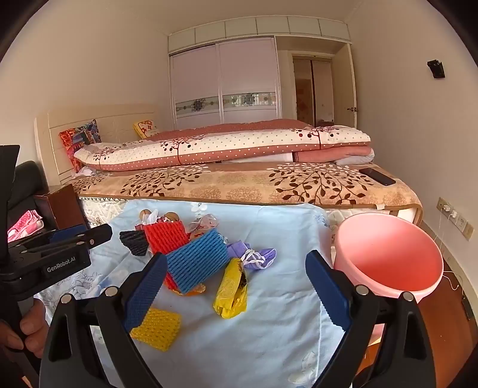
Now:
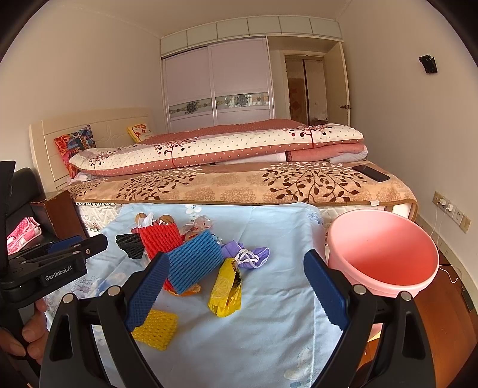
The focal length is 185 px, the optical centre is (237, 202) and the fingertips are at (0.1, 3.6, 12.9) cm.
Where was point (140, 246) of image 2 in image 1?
[145, 243]
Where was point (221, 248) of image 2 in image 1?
[227, 248]
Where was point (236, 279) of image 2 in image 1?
[242, 280]
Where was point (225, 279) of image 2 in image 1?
[231, 280]
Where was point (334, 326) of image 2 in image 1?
[337, 329]
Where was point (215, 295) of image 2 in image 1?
[221, 296]
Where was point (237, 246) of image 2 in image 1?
[243, 246]
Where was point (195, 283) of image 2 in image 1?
[200, 283]
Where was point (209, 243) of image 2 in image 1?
[215, 243]
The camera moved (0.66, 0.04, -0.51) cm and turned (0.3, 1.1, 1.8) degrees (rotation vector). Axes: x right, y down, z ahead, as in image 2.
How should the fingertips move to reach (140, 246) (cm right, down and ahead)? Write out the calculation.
Match in image 1: (145, 243)
Lens distortion: too large to triangulate
Depth by eye ~ 27.2 cm
Right of the camera ~ -16.1 cm
Down from the camera ~ 7.2 cm
From the fingertips = (right, down, depth) - fingertips = (-16.1, 7.2, 27.2) - (0.1, 3.6, 12.9) = (-16.2, 3.6, 14.3) cm
Would closing now pinch that exact spot? no
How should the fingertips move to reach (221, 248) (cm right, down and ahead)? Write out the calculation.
Match in image 1: (227, 248)
Lens distortion: small
With the camera's turn undone = (227, 248) rotated by (-0.3, -1.1, -1.8) degrees = (225, 249)
Disparity in x = 225 - 221 = 4 px, too small to triangulate
Depth by eye ~ 28.3 cm
Right of the camera ~ -2.5 cm
Down from the camera ~ 7.2 cm
From the fingertips = (right, down, depth) - fingertips = (-2.5, 7.2, 28.3) - (0.1, 3.6, 12.9) = (-2.6, 3.6, 15.4) cm
Would closing now pinch that exact spot? no
